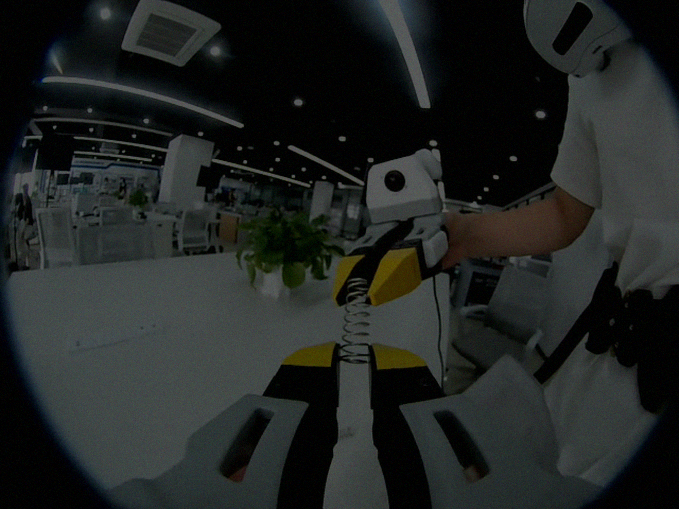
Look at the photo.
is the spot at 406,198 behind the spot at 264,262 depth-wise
No.
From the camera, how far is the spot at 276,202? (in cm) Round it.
554 cm, roughly.
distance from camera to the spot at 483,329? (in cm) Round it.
It's roughly 143 cm from the lens.
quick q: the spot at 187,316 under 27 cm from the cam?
No.
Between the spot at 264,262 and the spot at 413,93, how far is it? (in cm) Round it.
roughly 295 cm
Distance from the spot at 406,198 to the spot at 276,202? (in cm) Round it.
Just about 580 cm.
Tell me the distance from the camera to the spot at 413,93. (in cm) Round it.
The depth is 240 cm.
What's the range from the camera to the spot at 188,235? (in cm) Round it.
I'd estimate 239 cm.
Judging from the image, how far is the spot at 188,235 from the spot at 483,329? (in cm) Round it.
~336 cm
